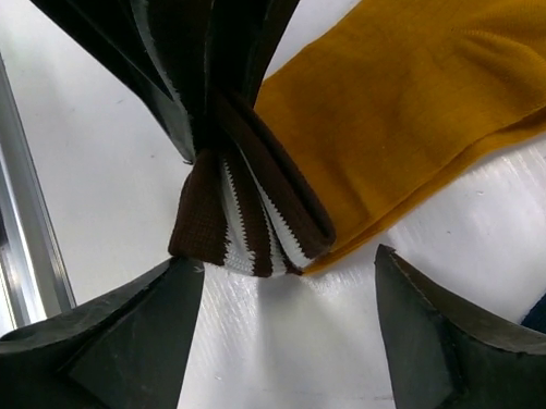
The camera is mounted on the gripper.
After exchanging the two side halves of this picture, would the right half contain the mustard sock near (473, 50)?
no
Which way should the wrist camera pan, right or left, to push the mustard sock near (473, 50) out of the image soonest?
left
